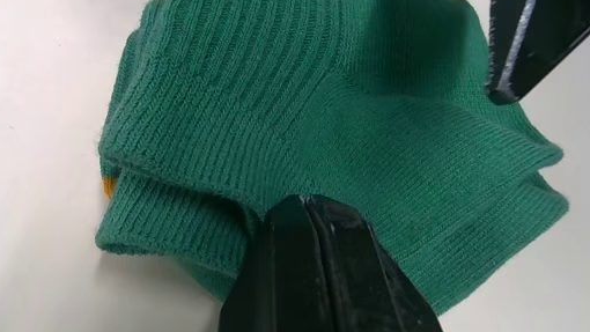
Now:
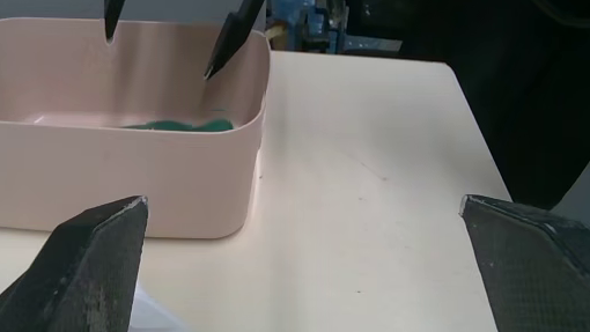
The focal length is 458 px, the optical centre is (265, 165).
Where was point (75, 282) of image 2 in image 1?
on the gripper
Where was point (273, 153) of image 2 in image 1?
out of view
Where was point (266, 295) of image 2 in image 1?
out of view
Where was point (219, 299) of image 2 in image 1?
out of view
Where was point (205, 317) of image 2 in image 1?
out of view
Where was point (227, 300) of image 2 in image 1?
out of view
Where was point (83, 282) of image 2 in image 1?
on the gripper
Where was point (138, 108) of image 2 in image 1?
out of view
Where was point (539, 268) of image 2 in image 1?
on the gripper
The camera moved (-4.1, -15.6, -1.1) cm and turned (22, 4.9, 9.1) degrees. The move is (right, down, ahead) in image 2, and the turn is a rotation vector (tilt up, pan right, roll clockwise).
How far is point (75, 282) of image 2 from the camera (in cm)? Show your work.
Match in image 1: it moves with the camera, so can't triangulate
Depth by eye ~ 6.3 cm
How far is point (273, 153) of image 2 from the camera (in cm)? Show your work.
Match in image 1: out of view, so can't triangulate
Depth by eye ~ 38.9 cm
